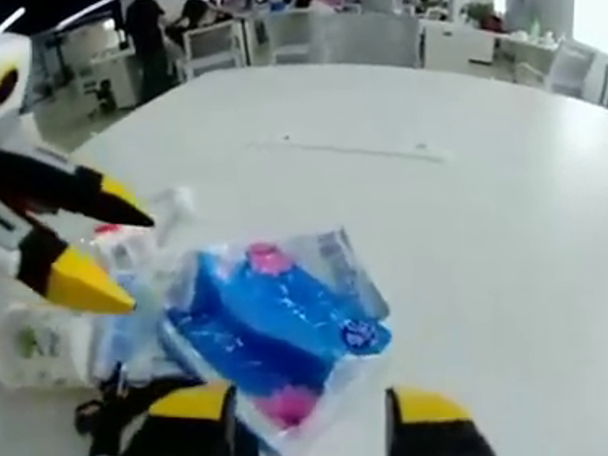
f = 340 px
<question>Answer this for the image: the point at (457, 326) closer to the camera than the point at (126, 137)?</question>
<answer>yes</answer>
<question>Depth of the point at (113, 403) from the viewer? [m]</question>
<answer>0.178 m</answer>
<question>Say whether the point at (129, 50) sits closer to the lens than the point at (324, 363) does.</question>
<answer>no</answer>
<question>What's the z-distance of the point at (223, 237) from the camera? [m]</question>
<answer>0.328 m</answer>
